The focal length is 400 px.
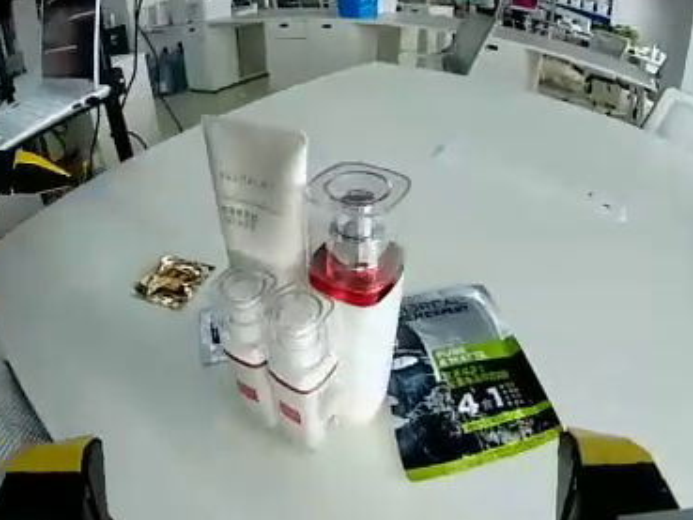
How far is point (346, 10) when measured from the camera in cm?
242.5

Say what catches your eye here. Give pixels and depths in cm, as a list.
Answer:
- table (639, 305): 32.0 cm

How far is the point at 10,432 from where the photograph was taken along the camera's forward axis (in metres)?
0.207

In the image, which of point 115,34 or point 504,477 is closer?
point 504,477

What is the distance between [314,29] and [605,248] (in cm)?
273.2

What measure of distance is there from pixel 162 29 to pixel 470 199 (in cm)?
394.9

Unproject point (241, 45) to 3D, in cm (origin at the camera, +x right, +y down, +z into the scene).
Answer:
(-96.9, -201.5, 323.6)

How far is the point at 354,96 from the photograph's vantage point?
808 mm

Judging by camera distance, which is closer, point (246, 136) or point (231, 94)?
point (246, 136)

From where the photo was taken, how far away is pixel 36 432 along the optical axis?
21.7 cm

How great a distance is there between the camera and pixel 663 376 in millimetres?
252

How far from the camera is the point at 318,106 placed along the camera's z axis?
754 mm

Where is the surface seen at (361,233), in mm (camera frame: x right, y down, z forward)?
(6, -11, 160)

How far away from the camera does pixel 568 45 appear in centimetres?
230.9

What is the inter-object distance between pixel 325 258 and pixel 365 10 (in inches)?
111.82

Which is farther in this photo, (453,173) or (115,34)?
(115,34)

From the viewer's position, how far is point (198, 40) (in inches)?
118.24

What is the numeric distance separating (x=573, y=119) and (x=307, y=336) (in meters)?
0.894
